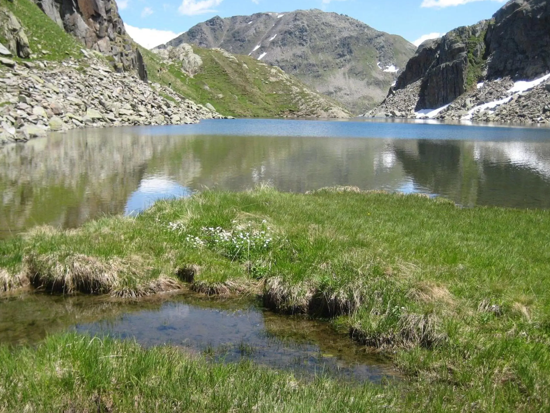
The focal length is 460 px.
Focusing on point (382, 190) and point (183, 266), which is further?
point (382, 190)

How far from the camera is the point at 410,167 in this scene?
43.2 meters

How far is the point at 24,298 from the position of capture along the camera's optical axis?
11.1 metres

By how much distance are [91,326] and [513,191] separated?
96.9 feet

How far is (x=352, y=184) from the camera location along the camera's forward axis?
3248 centimetres

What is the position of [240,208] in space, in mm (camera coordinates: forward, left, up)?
(16997, 1310, -56)

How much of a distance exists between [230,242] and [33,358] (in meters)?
7.50

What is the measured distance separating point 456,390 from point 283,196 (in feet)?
44.4

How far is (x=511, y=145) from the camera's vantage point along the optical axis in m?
68.9

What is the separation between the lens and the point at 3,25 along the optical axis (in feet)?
249

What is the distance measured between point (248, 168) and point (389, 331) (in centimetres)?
3031

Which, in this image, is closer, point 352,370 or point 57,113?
point 352,370

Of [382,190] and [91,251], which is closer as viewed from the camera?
[91,251]

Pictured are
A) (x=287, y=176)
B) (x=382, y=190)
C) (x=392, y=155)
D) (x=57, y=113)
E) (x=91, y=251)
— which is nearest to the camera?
(x=91, y=251)

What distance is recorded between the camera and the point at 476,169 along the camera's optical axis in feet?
138

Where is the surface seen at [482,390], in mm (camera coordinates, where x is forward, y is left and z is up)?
(7132, -3189, -2831)

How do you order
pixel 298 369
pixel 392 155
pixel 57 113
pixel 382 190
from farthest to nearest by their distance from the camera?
1. pixel 57 113
2. pixel 392 155
3. pixel 382 190
4. pixel 298 369

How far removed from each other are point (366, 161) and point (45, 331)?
40.4m

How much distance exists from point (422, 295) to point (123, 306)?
703 centimetres

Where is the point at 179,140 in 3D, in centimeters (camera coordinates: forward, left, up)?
(6403, 1354, 941)

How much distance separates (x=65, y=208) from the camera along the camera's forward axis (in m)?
20.9

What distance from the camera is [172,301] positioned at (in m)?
11.4

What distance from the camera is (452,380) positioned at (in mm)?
7742
